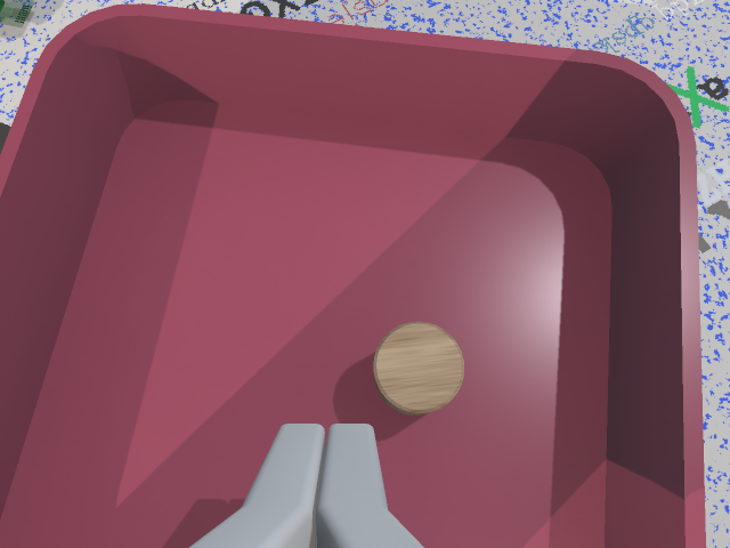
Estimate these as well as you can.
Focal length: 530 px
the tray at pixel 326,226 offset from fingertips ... left: 7 mm, up: 29 mm and forward: 83 mm
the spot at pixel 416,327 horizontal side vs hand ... right
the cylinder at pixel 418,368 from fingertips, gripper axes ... right: 19 mm, up: 2 mm and forward: 38 mm
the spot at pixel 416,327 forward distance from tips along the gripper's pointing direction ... 43 mm
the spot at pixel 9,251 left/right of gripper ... left
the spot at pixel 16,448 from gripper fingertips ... 107 mm
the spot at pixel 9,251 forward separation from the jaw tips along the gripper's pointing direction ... 49 mm
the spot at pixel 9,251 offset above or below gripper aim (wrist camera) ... up: 28 mm
